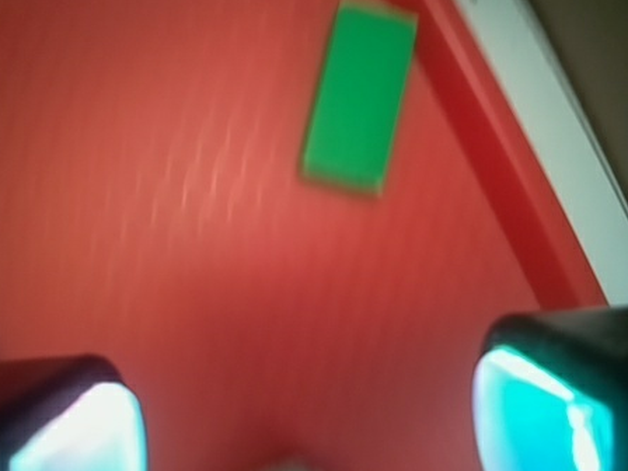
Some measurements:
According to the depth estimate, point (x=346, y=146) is 16.6 centimetres from the camera.
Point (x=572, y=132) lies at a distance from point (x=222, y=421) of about 18.2 centimetres.
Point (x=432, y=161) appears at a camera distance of 17.8 centimetres.
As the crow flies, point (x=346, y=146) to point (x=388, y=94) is 2.5 centimetres.
